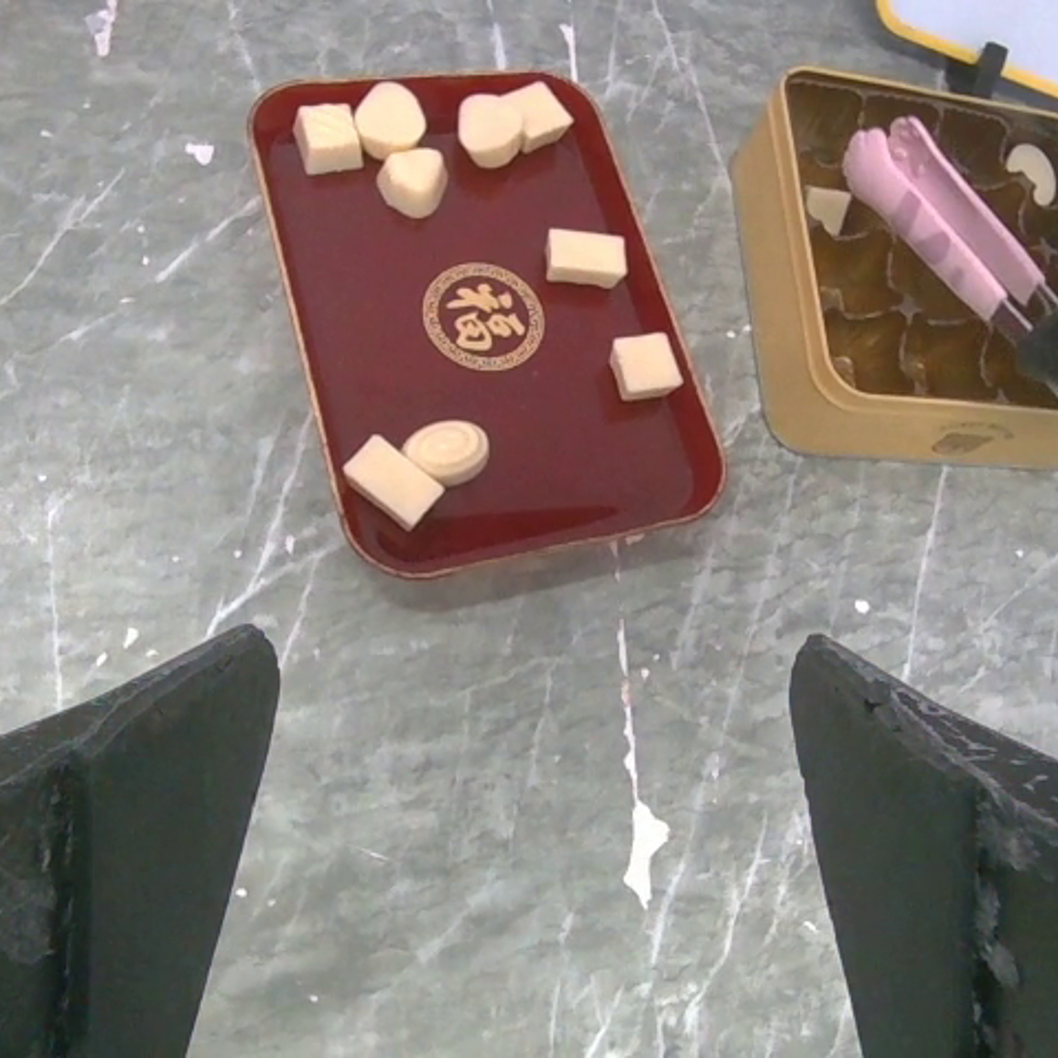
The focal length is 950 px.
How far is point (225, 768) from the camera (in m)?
0.13
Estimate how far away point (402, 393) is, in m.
0.41
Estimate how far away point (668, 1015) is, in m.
0.36
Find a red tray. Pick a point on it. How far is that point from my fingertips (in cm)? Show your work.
Where the fingertips would meet: at (529, 647), depth ≈ 14.9 cm
Red tray: at (607, 468), depth ≈ 42.4 cm
Ahead = object depth - fingertip depth = 42.4 - 14.9 = 27.5 cm
Right of the fingertips ≈ 2.3 cm
Down from the fingertips ≈ -4.7 cm
Straight-line distance = sqrt(ahead^2 + right^2 + down^2) = sqrt(27.5^2 + 2.3^2 + (-4.7)^2) = 28.0 cm
